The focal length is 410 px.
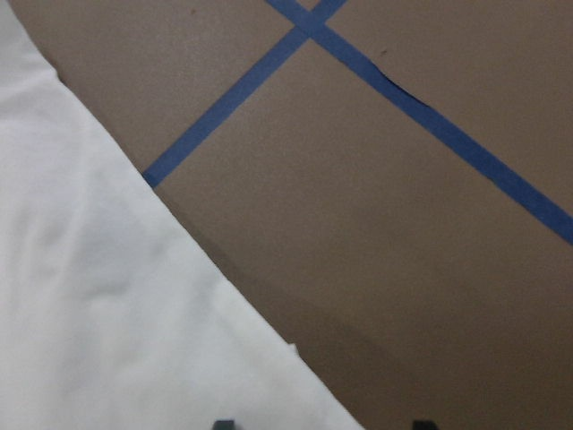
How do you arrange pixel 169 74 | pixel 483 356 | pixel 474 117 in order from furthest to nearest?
pixel 169 74
pixel 474 117
pixel 483 356

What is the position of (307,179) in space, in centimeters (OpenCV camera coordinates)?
(0.9, -1.5, 18.6)

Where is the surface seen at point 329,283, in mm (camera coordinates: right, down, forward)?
(18, 29, 174)

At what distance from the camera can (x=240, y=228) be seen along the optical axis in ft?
0.603

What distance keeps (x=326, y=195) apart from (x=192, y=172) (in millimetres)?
63

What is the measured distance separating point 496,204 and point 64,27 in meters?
0.234

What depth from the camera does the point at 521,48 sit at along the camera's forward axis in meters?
0.188

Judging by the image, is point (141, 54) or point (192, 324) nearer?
point (192, 324)

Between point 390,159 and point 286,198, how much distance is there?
0.050 m

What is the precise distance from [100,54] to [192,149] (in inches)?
3.01

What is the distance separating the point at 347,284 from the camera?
0.568ft

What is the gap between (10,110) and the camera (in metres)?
0.206

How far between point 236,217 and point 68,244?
0.076 metres

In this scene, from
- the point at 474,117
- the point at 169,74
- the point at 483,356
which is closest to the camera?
the point at 483,356

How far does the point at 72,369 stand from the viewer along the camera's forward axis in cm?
17.5

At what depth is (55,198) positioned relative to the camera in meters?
0.192

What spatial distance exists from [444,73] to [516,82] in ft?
0.103

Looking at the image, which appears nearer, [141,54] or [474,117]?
[474,117]

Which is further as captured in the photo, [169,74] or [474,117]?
[169,74]

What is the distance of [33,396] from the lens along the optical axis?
17.4 cm

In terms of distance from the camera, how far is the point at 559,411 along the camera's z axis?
154mm

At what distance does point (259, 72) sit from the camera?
20.2 centimetres

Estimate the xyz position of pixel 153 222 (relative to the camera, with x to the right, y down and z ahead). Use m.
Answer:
(-0.058, 0.004, 0.178)
